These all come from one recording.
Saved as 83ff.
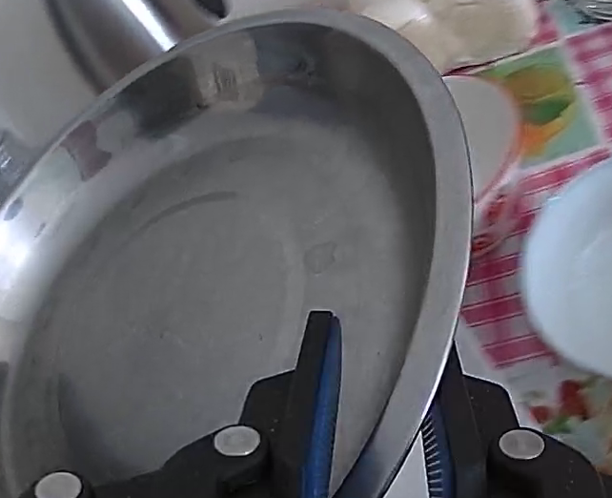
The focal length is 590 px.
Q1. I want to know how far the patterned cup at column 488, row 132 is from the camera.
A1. Maybe 30.7 cm.

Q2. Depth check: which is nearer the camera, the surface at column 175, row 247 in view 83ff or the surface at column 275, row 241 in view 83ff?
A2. The surface at column 275, row 241 in view 83ff, by the look of it.

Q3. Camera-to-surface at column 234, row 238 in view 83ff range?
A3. Its depth is about 18.9 cm.

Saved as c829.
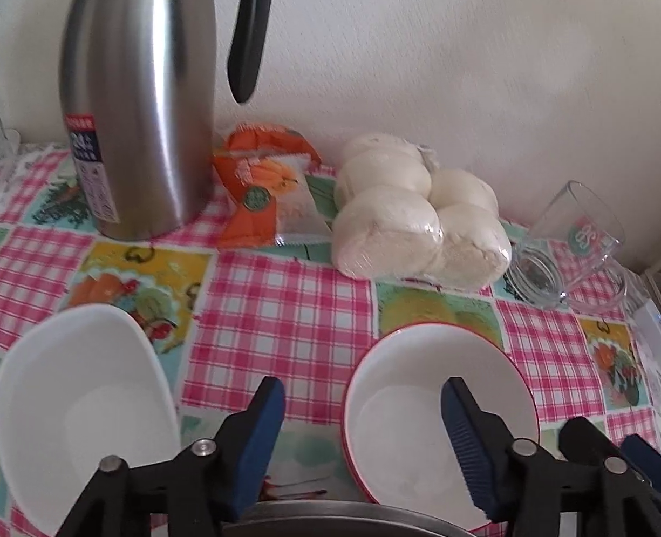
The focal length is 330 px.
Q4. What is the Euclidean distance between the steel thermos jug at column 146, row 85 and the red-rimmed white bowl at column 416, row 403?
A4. Roughly 27.5 cm.

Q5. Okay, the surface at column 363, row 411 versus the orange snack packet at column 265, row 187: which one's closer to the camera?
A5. The surface at column 363, row 411 is nearer.

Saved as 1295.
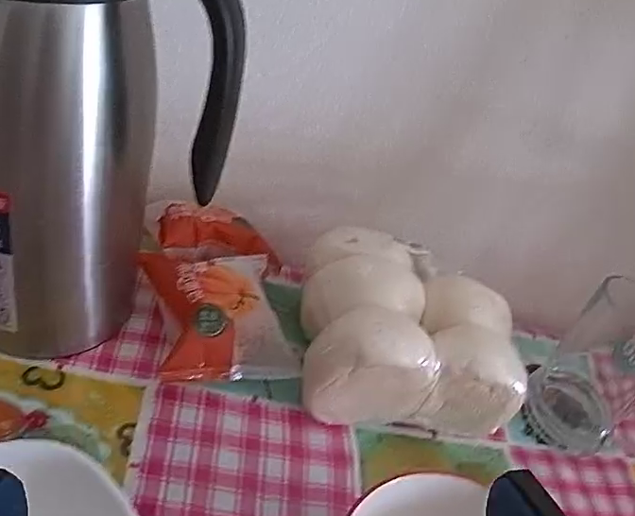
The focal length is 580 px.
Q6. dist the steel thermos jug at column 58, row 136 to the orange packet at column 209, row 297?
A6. Around 13.7 cm, point to point.

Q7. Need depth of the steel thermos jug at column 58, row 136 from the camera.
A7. I'd say 25.5 cm.

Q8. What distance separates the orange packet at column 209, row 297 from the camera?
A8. It's roughly 34.7 cm from the lens.

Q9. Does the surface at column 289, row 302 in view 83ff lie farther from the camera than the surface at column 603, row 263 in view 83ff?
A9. No.

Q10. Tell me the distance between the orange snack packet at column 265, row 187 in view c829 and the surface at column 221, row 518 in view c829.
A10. Looks like 22.1 cm.

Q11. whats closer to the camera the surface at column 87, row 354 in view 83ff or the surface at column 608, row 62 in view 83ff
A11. the surface at column 87, row 354 in view 83ff

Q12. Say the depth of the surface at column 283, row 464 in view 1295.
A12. It's about 31.4 cm away.

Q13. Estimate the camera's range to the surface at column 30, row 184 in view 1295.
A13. I'd estimate 25.9 cm.

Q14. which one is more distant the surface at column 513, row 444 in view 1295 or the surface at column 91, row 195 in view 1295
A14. The surface at column 513, row 444 in view 1295 lies farther out.

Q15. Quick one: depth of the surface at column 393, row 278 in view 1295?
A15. Close to 36.8 cm.

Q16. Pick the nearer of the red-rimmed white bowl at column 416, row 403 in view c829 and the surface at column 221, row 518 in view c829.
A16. The surface at column 221, row 518 in view c829, by the look of it.

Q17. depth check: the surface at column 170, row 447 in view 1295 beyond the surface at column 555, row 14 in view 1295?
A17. No.

